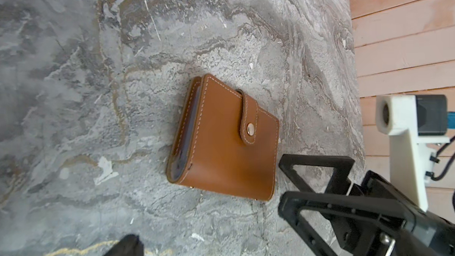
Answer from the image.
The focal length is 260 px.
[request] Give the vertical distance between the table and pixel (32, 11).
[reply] about 0.0 inches
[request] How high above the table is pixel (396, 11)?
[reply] about 3.2 inches
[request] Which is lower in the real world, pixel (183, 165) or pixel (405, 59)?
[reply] pixel (183, 165)
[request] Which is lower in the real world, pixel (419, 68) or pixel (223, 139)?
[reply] pixel (223, 139)
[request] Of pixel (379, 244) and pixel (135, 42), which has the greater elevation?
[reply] pixel (379, 244)
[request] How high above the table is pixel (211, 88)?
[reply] about 0.8 inches
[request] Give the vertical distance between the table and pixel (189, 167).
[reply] about 0.8 inches
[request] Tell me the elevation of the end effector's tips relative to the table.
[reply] about 3.9 inches
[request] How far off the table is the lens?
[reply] about 6.3 inches
